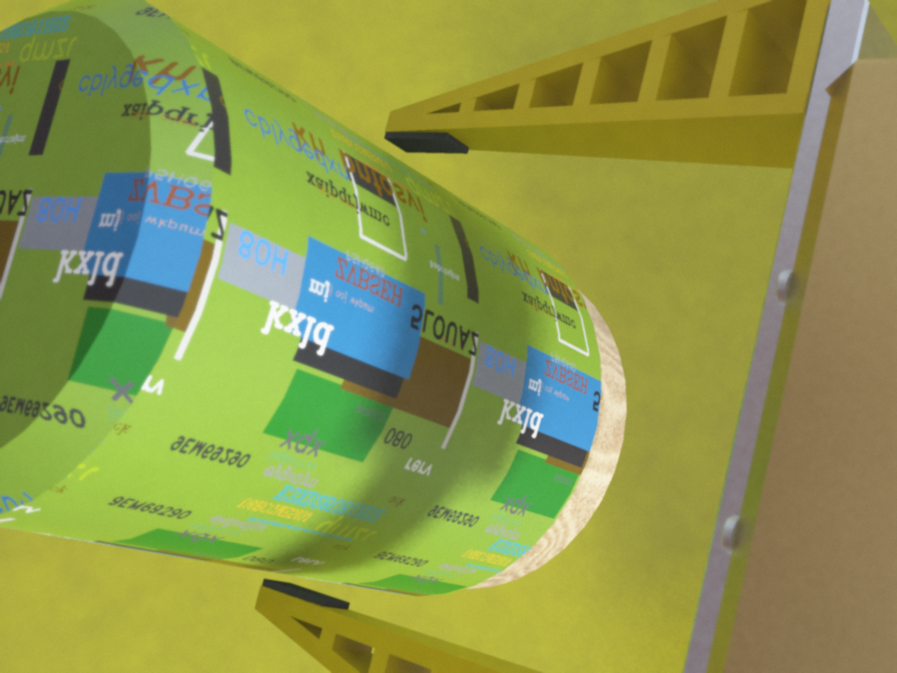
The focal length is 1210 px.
Please report the distance between the lens and the jar at (273, 329). I need it in inches. approx. 6.9 inches
Can you tell if the spot at (780, 494) is closer to the camera than the spot at (14, 517)? Return a boolean. true
Any idea how far the spot at (312, 18) is from the jar at (273, 329)? I need it in inches. approx. 58.3 inches
Tell which is farther away: the spot at (729, 7) or the spot at (312, 18). the spot at (312, 18)
From the camera's viewpoint, is the spot at (176, 437) closer in than the spot at (640, 153)? Return a boolean. true
